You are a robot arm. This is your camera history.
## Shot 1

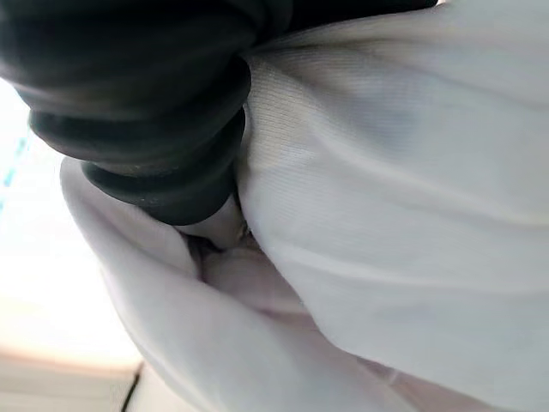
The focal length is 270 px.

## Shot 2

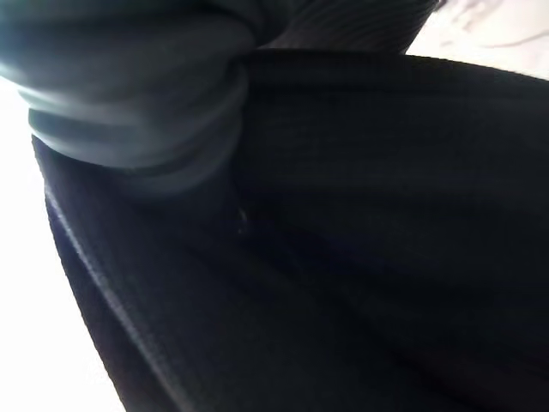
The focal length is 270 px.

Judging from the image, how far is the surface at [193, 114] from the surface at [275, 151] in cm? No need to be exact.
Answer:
2
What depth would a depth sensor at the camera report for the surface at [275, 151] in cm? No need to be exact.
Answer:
7
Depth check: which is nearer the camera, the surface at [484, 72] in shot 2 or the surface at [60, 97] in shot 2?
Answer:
surface at [60, 97] in shot 2
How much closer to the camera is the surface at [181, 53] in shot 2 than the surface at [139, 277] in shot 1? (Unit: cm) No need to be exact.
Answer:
3
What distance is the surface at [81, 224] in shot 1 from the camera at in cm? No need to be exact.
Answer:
7
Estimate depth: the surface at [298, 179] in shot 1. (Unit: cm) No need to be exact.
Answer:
7
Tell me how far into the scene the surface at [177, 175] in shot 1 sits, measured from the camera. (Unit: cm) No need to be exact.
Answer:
6
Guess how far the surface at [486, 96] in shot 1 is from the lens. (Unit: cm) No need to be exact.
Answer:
7
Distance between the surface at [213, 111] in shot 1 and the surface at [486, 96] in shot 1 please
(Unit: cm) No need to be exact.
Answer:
7
